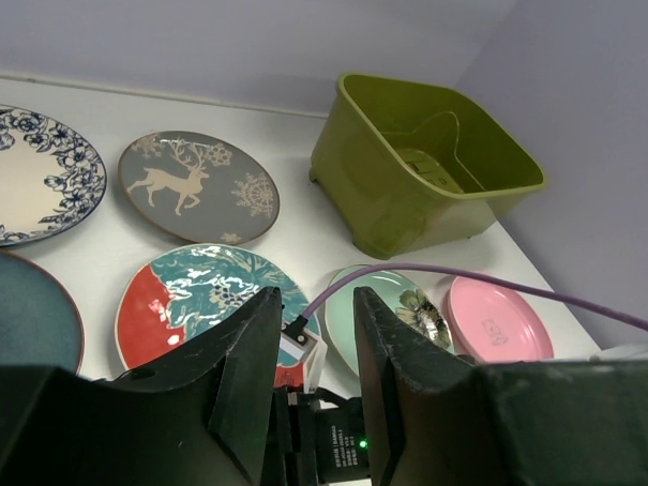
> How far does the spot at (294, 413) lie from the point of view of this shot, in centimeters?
31.3 centimeters
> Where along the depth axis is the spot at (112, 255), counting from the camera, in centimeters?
46.0 centimeters
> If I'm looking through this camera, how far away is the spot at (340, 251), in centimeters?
62.3 centimeters
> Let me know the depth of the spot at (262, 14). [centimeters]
66.8 centimeters
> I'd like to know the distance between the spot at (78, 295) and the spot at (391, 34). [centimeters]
70.1 centimeters
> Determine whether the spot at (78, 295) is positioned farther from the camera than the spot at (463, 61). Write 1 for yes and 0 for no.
0
